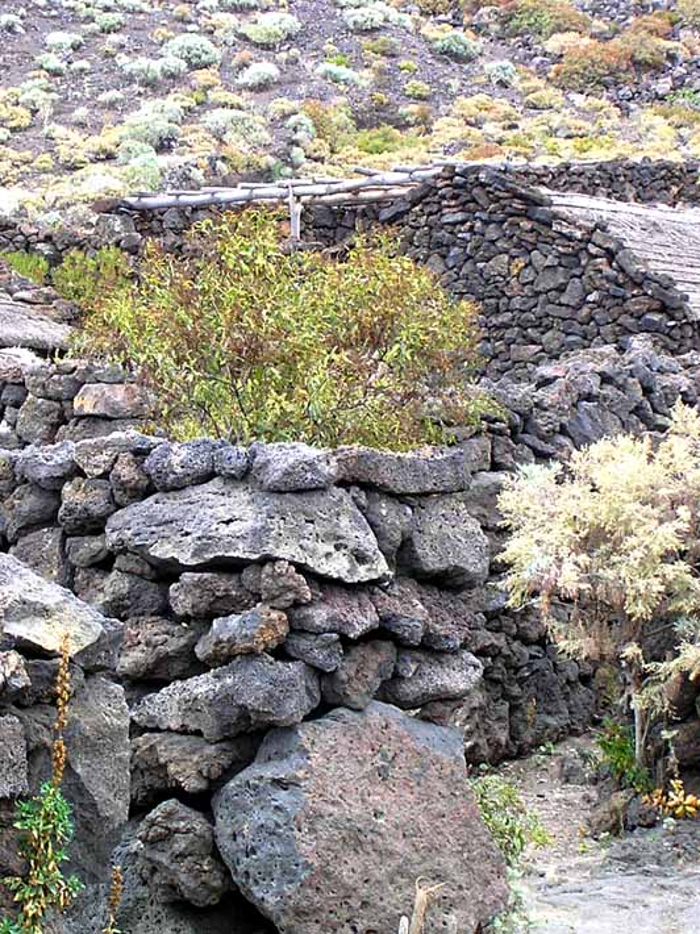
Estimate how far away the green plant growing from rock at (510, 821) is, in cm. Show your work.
Edge pixels: (477, 776), (524, 859)
True size ≈ 34.8 cm
Size in the image = sqrt((524 - 477)^2 + (859 - 776)^2) = 95 px
Focal length ≈ 1820 px
Distance from the camera = focal length * true size / size in the image = 1820 * 34.8 / 95 = 666.7 cm
